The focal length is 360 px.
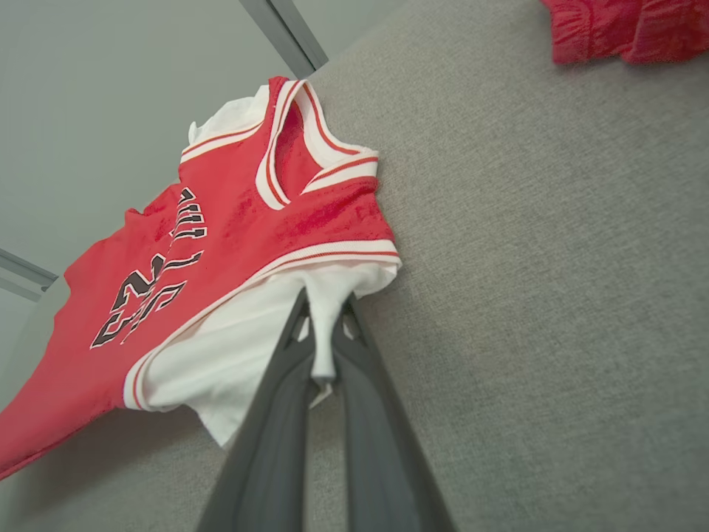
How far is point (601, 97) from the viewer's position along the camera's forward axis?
19.0 centimetres

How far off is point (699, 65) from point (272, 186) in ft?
0.786

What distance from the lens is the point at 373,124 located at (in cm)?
27.3

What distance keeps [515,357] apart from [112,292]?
366 millimetres

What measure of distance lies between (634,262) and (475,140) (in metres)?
0.103

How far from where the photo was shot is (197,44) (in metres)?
0.652

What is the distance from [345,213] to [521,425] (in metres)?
0.134

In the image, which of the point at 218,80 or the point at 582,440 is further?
the point at 218,80

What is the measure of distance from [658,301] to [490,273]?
0.060 m

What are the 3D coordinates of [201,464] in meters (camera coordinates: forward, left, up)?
(0.208, 0.091, -0.120)

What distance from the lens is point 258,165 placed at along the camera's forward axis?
29.5cm

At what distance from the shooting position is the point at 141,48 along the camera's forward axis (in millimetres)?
638

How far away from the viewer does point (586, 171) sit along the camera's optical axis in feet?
0.580

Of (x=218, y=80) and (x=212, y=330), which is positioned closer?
(x=212, y=330)

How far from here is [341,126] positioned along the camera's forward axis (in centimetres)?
29.5

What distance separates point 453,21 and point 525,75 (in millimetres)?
115

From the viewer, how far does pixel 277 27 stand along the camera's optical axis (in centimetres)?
65.9

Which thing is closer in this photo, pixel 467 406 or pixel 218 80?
pixel 467 406

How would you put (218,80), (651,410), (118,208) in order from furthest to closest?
(118,208) > (218,80) > (651,410)

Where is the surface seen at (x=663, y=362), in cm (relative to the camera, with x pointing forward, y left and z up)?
(13.6, -10.8, -3.4)

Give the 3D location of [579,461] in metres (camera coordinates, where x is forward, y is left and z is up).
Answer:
(0.137, -0.080, -0.070)

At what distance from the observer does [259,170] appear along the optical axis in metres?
0.289

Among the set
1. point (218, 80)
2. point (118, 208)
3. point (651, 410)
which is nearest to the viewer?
point (651, 410)
